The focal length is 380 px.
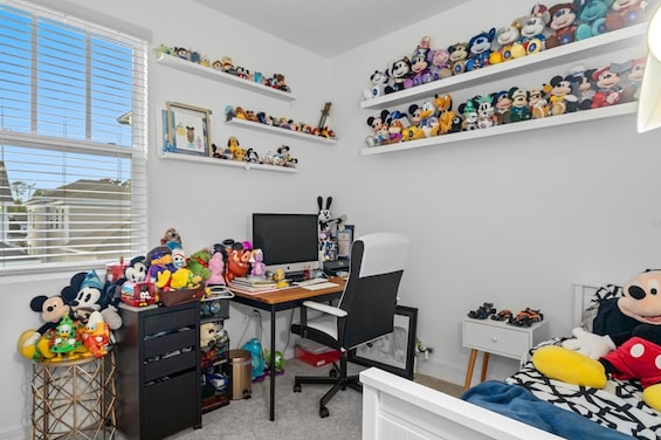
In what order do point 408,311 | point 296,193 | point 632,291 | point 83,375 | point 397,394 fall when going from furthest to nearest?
point 296,193
point 408,311
point 83,375
point 632,291
point 397,394

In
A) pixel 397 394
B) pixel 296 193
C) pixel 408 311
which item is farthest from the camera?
pixel 296 193

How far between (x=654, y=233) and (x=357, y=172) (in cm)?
202

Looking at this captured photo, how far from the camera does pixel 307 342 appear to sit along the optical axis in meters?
3.17

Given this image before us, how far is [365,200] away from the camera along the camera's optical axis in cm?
330

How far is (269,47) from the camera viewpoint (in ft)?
10.1

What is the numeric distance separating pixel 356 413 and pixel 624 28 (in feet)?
8.19

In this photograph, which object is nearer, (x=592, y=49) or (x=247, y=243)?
(x=592, y=49)

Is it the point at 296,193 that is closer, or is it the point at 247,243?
the point at 247,243

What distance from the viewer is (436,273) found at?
2867 millimetres

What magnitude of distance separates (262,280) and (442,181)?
4.87 feet

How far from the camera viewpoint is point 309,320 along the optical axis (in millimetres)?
2545

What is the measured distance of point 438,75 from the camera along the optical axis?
271 cm

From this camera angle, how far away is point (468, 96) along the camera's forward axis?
2.69 m

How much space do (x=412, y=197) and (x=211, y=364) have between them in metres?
1.87

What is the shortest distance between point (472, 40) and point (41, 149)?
8.75 feet

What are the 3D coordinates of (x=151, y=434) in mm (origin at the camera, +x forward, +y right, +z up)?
(1853, -889, -1065)

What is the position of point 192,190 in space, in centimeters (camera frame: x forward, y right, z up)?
(257, -94, 20)

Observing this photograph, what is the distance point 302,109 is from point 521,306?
229 centimetres

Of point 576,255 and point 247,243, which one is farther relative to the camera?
point 247,243

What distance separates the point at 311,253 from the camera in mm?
2876

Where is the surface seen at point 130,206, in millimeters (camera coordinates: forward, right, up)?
(2303, -1232, 82)

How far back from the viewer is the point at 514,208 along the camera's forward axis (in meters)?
2.51
